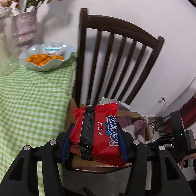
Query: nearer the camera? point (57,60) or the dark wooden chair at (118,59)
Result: Point (57,60) is closer to the camera.
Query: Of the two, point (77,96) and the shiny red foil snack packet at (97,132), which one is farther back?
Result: Point (77,96) is further.
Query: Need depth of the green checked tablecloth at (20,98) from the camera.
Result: Approximately 18.6 centimetres.
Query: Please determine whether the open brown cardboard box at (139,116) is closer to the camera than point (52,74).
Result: No
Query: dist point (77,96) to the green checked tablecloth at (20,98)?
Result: 34.5 centimetres or so.
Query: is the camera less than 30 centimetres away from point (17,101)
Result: Yes
